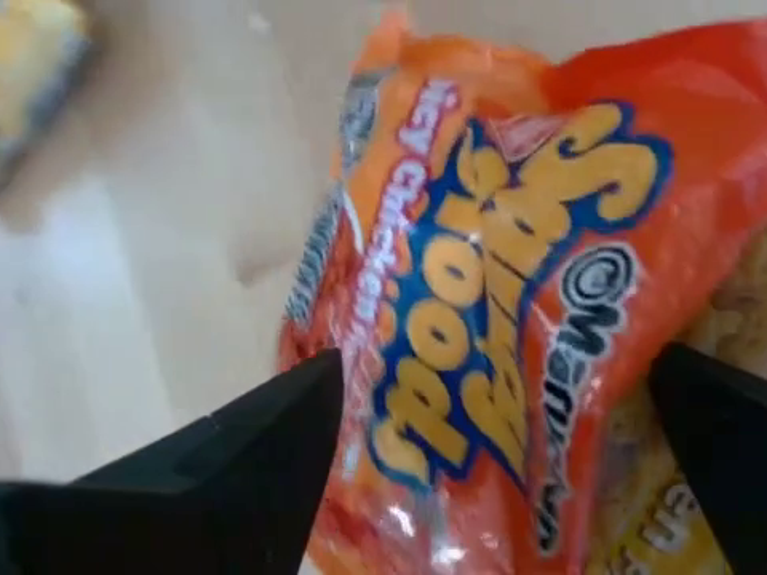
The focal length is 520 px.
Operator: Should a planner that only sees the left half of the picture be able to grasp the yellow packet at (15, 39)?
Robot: yes
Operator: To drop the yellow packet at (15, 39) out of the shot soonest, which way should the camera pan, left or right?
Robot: right
